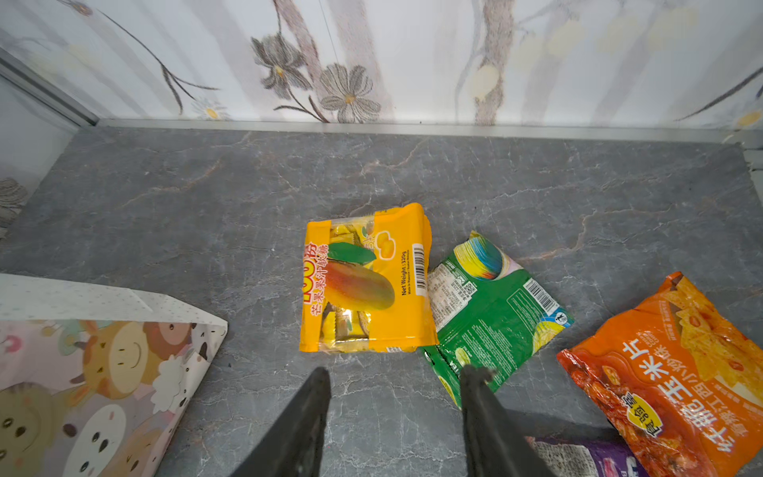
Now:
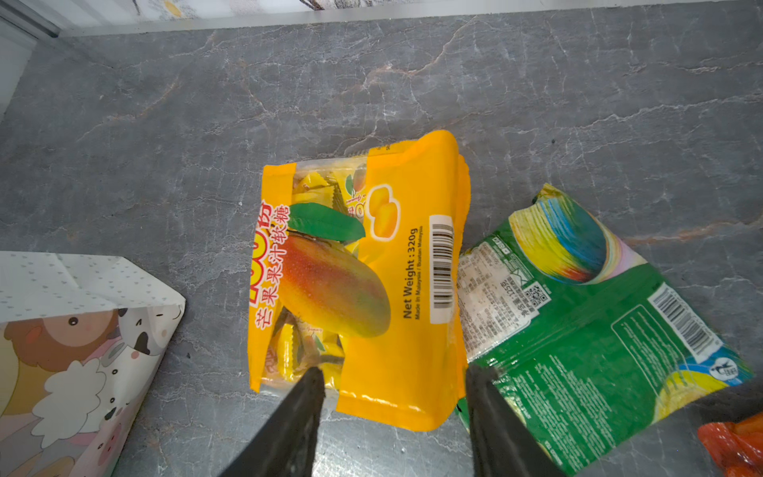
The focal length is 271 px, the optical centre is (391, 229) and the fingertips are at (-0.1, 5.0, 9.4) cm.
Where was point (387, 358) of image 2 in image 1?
[394, 317]
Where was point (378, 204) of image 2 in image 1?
[382, 241]
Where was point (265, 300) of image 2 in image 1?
[316, 299]
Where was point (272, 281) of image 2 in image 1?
[319, 288]
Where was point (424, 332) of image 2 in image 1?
[413, 300]
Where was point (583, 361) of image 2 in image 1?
[495, 320]
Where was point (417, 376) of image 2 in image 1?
[411, 322]
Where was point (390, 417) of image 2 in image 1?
[398, 344]
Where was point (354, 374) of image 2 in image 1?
[377, 329]
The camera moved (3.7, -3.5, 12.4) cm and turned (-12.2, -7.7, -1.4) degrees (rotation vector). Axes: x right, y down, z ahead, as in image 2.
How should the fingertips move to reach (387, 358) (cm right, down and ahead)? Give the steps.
In image 1: (394, 317)
Lens distortion: small
Without the rotation = (394, 317) rotated by (12.2, 7.7, 1.4) degrees = (428, 257)
Disparity in y = 257 - 358 = -101 px
Pixels from centre = 257 - 229 = 28 px
Depth = (focal length × move down - pixels from centre × move ahead) / disparity = (271 × (-3.5) - 28 × 12.4) / (-101) = (-948.5 - 347.2) / (-101) = -1295.7 / (-101) = 12.8 cm
Right of the camera ≈ -0.2 cm
Down from the camera ≈ 5.8 cm
From the fingertips = (right, down, depth) - fingertips = (-0.2, 5.8, 12.8) - (-0.1, 5.0, 9.4) = (-0.1, 0.8, 3.4) cm
Would the fingertips close on that exact spot? no
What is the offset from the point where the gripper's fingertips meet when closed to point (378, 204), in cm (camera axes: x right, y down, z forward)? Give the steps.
In image 1: (382, 241)
Lens distortion: small
Without the rotation = (382, 241) rotated by (12.2, 7.7, 1.4) degrees = (419, 183)
Disparity in x = 419 - 378 = 41 px
Pixels from centre = 419 - 391 = 28 px
Depth = (focal length × move right - pixels from centre × move ahead) / disparity = (271 × 3.7 - 28 × 12.4) / 41 = (1002.7 - 347.2) / 41 = 655.5 / 41 = 16.0 cm
Right of the camera = (x - centre x) × depth / focal length = (378 - 391) × 16.0 / 271 = -0.8 cm
Down from the camera = (y - centre y) × depth / focal length = (204 - 229) × 16.0 / 271 = -1.5 cm
From the fingertips = (right, down, depth) - fingertips = (-0.8, -1.5, 16.0) - (-0.1, 5.0, 9.4) = (-0.7, -6.5, 6.6) cm
Would the fingertips close on that exact spot? no
